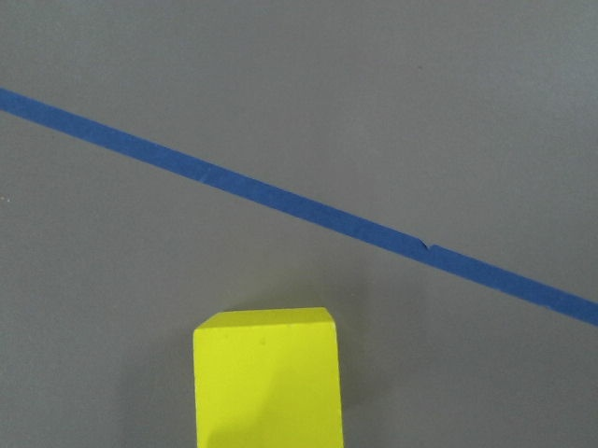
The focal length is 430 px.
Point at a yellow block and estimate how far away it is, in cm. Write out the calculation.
Pixel: (266, 363)
Edges: (196, 383), (338, 377)
Apparent size = √((338 - 196)² + (383 - 377)²) = 142 px
Actual size ≈ 4.9 cm
Distance from the camera = focal length · actual size / apparent size = 430 · 4.9 / 142 = 14.8 cm
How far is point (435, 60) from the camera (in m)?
0.21
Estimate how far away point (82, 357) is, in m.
0.20
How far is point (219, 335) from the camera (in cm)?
15.0
